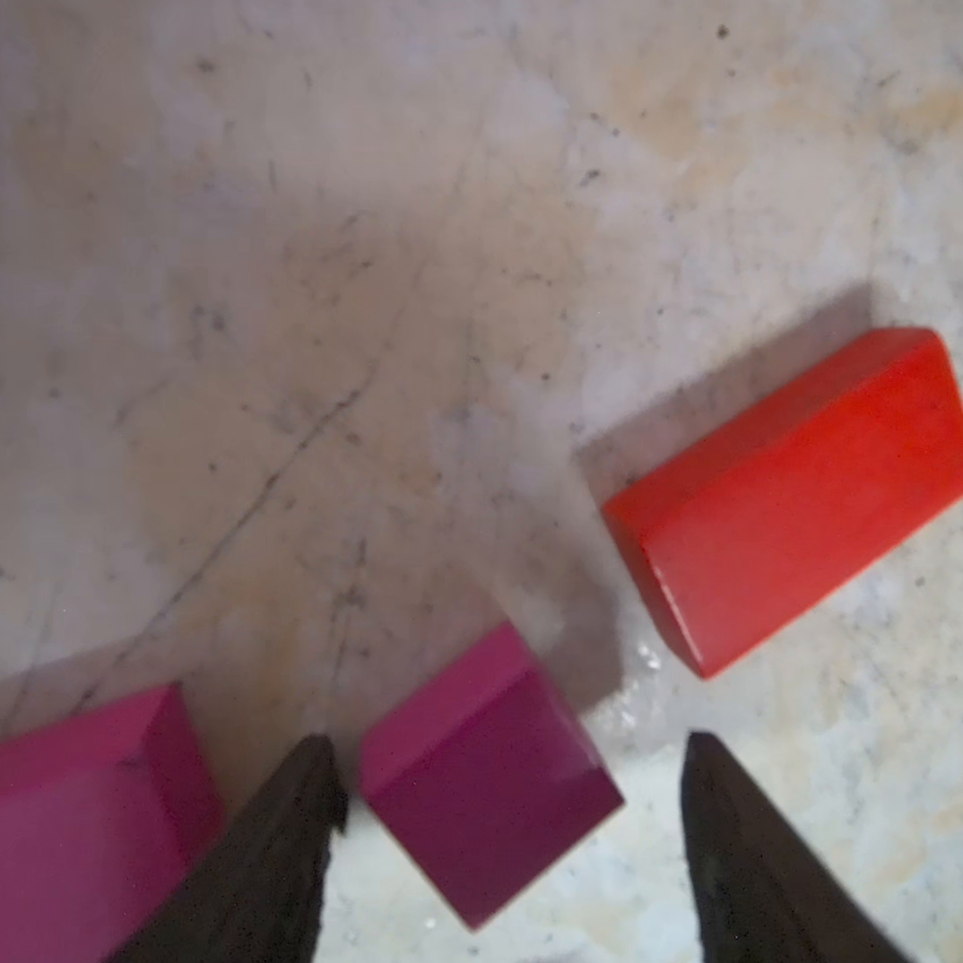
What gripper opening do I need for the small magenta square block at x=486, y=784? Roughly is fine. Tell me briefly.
Looks like 3 cm.
